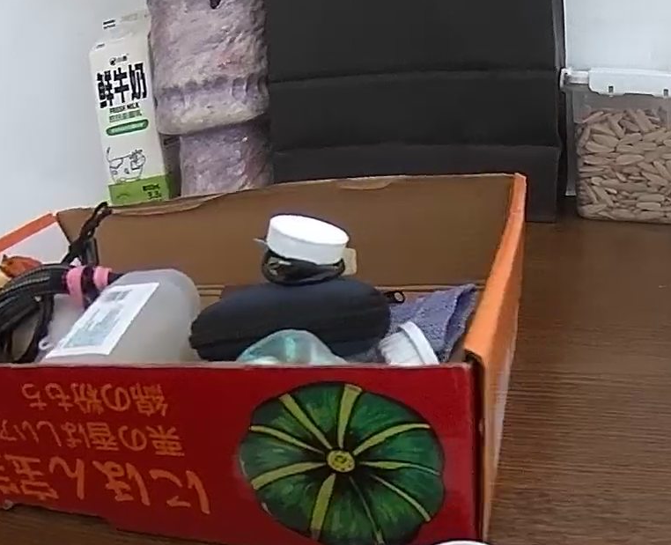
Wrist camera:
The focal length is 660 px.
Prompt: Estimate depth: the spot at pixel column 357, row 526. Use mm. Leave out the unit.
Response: 183

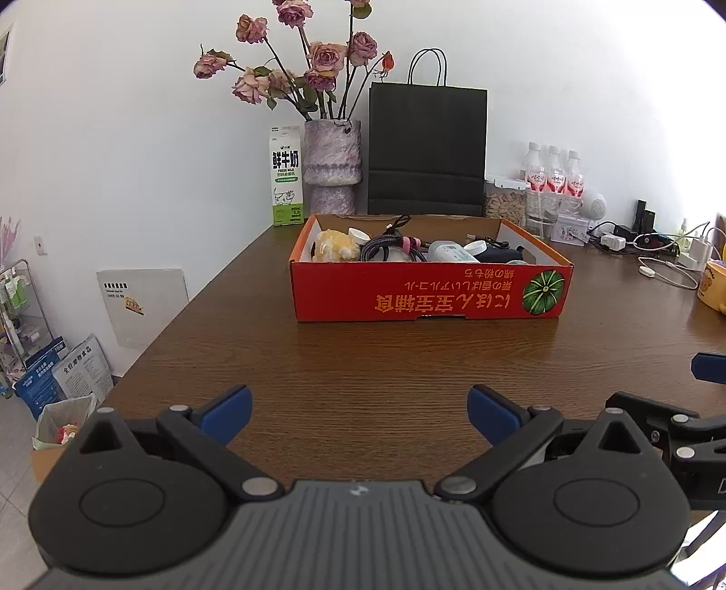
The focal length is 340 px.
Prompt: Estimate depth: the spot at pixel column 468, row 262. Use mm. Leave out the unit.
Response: 344

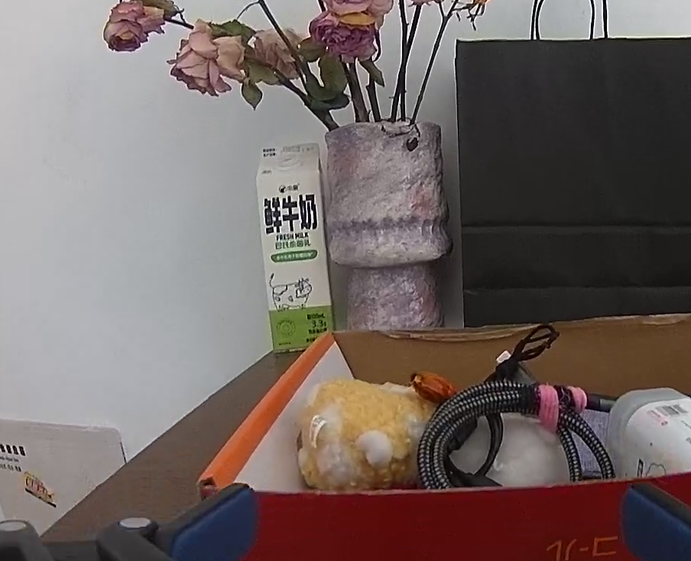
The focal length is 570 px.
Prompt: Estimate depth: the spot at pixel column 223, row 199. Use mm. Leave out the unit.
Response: 769

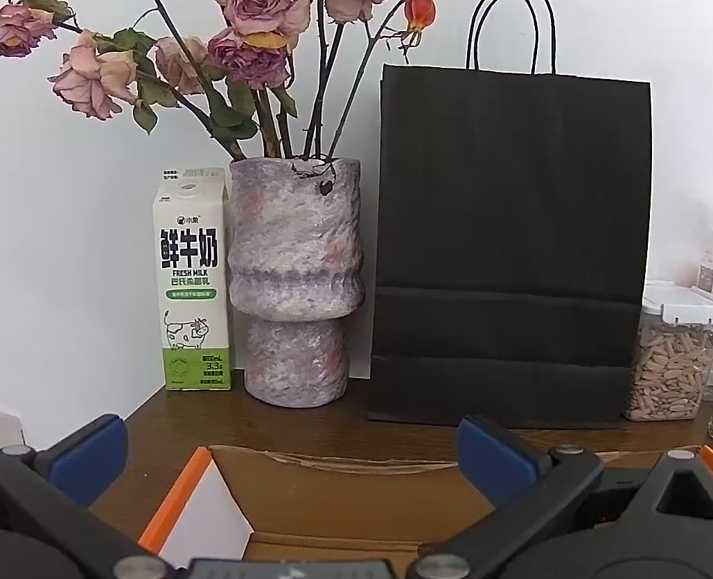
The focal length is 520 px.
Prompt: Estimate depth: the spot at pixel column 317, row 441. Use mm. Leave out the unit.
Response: 454

